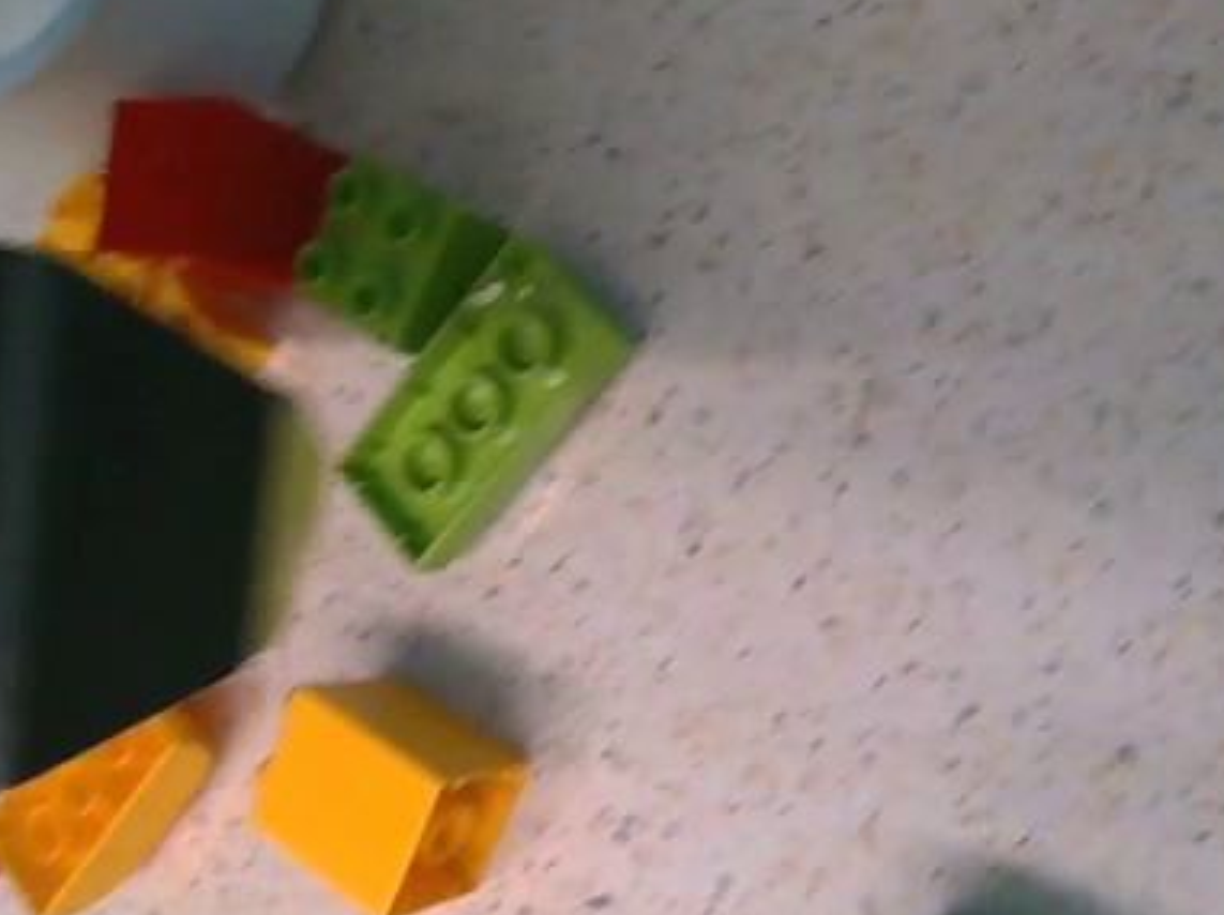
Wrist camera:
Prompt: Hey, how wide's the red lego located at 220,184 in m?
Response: 0.044 m

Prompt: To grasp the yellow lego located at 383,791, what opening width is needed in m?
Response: 0.049 m

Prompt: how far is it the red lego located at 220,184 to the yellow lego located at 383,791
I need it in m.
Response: 0.122 m

